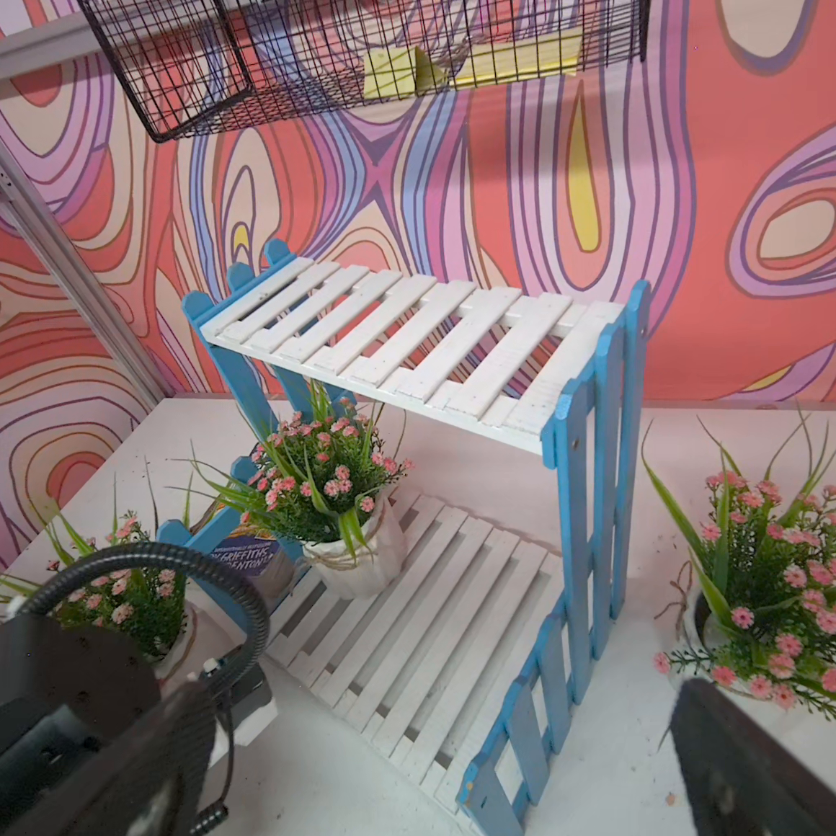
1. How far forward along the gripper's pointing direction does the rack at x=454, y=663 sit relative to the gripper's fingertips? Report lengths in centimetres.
approx. 23.1 cm
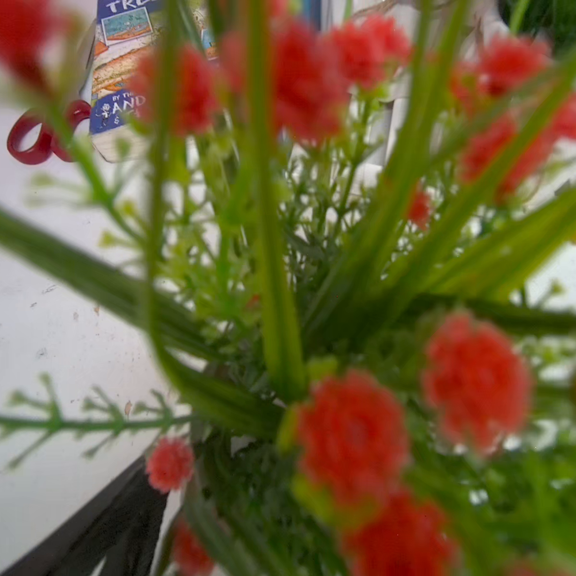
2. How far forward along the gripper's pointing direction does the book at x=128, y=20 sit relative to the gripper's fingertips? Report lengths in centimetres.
approx. 27.5 cm
